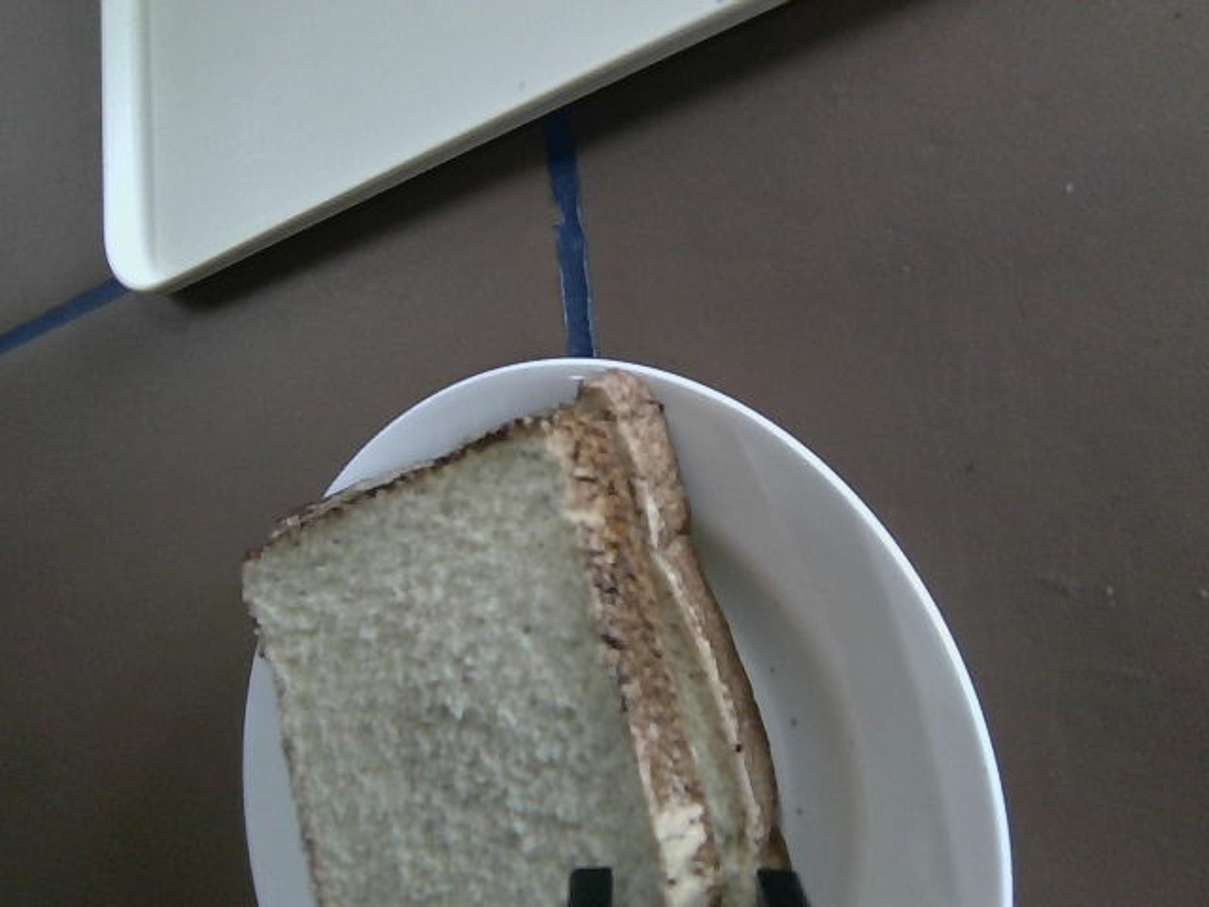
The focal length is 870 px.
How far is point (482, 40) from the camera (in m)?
0.274
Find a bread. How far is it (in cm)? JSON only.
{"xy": [518, 707], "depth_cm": 16.9}
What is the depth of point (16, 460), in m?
0.391
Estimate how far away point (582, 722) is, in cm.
16.2
